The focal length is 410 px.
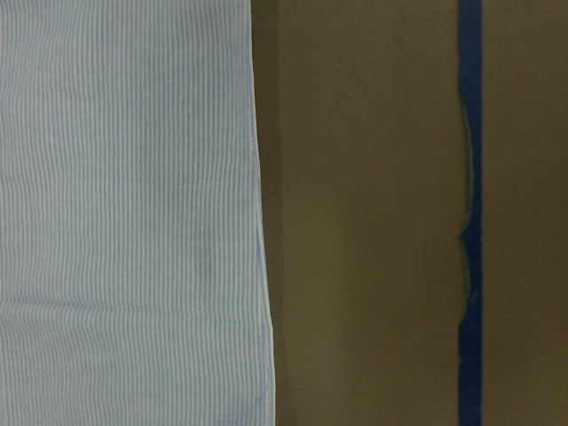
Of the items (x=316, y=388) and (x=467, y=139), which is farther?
(x=316, y=388)

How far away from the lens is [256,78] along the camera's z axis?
19.4 cm

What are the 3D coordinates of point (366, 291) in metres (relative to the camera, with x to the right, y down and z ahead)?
(0.037, 0.037, 0.189)

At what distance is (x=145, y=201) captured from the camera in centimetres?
20.8

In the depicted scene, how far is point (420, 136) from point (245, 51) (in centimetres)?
9.0

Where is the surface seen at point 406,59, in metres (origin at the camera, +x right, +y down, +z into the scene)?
(0.053, -0.067, 0.180)

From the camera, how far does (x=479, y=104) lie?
17.5cm

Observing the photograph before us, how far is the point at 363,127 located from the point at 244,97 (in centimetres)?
5.7

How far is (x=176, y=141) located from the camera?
0.665 ft

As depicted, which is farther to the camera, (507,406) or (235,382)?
(235,382)

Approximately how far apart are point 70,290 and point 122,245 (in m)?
0.039

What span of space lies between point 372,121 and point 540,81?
0.070 metres

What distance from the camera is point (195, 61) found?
0.199 metres

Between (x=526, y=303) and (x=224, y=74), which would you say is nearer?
(x=526, y=303)

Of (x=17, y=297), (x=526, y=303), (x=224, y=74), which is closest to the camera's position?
(x=526, y=303)

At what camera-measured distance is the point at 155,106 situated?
204 mm

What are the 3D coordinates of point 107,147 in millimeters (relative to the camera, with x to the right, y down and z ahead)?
(-91, -33, 211)

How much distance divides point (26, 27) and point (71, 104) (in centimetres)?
5.1

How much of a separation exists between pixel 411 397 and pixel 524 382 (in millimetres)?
49

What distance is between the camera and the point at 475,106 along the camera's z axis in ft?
0.576

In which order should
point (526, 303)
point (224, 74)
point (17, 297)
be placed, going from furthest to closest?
point (17, 297) > point (224, 74) > point (526, 303)

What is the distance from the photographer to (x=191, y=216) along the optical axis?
0.203 m

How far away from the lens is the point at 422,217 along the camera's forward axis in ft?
0.598
